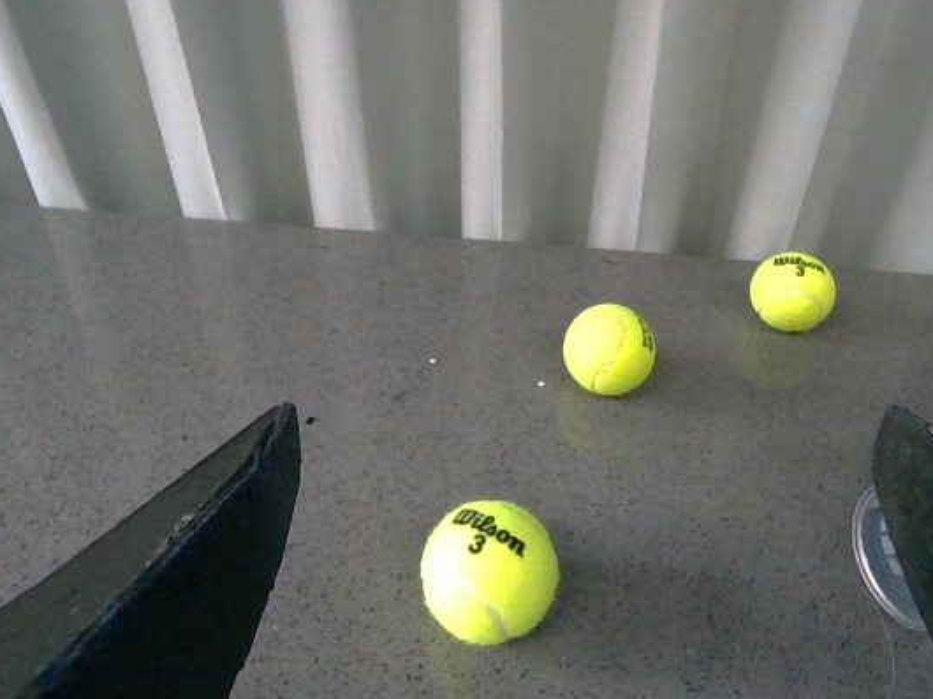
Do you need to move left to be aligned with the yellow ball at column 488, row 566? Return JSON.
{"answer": true}
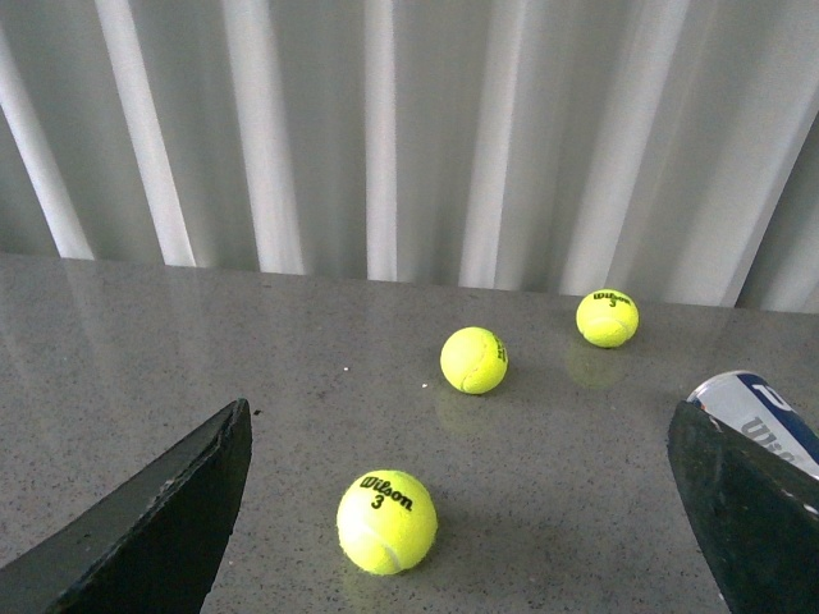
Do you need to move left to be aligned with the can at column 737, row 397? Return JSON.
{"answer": false}
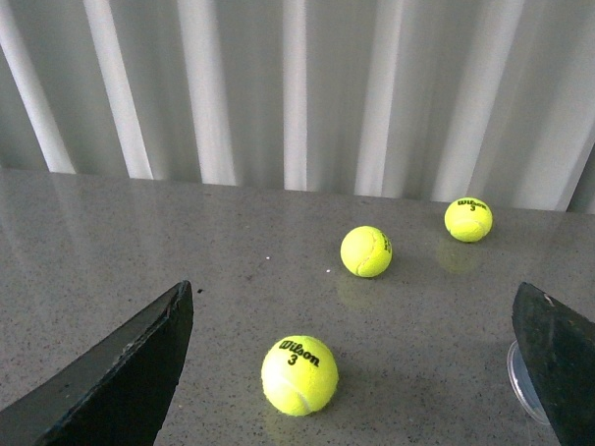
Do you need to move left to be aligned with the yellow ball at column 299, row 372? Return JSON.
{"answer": true}
